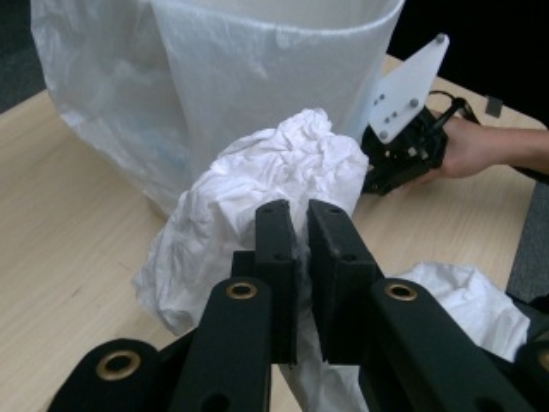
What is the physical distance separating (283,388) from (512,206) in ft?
1.164

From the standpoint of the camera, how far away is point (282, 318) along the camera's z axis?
80 mm

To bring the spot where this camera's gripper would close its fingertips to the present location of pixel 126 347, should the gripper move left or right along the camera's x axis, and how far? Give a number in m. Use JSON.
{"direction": "left", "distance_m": 0.030}

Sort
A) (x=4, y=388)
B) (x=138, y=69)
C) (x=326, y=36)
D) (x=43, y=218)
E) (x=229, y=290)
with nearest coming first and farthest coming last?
(x=229, y=290) < (x=326, y=36) < (x=138, y=69) < (x=4, y=388) < (x=43, y=218)

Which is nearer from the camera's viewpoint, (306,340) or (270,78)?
(306,340)

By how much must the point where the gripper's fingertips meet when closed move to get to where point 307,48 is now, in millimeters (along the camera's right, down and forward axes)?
(10, -86, 72)

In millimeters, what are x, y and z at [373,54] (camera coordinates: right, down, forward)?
(55, -85, 209)

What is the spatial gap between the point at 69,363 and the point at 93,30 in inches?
10.23

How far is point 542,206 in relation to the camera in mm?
1371

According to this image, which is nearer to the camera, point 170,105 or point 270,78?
point 270,78

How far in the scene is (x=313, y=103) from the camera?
0.207 metres

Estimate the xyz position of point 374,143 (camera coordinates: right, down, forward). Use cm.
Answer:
(9.3, -5.8, 34.8)

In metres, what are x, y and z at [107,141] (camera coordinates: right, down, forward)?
(-0.114, -0.044, 0.250)

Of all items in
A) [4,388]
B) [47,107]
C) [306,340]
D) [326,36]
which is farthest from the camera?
[47,107]

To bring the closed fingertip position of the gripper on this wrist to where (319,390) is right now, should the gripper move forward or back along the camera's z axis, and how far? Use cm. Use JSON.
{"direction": "back", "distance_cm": 2.2}

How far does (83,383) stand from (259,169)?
3.65 inches

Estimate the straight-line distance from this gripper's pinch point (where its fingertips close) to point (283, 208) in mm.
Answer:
14

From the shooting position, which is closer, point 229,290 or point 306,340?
point 229,290

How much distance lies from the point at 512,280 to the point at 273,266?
1.351 metres

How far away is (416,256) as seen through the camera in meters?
0.405

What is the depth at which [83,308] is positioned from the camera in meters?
0.330

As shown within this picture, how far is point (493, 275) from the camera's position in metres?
0.402

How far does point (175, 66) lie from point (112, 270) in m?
0.238

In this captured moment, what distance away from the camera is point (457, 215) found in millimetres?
446

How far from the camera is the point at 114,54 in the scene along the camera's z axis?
0.713 ft

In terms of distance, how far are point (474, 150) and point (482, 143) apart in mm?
11

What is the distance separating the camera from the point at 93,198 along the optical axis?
0.400 metres
